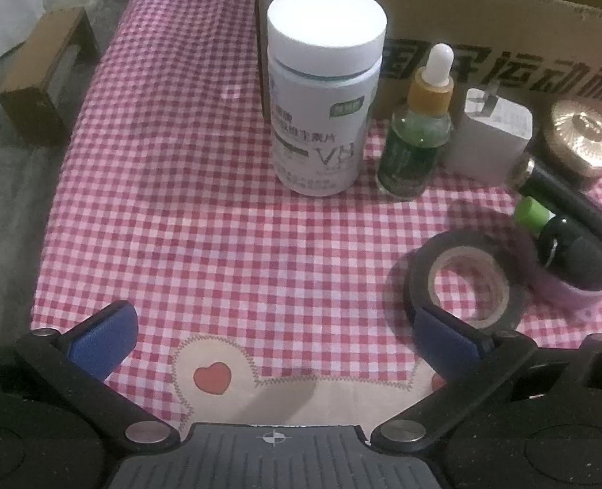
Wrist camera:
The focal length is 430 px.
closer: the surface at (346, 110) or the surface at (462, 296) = the surface at (346, 110)
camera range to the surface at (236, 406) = 185mm
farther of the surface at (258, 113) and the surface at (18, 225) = the surface at (18, 225)
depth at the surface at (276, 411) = 185mm
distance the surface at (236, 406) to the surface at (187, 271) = 74mm
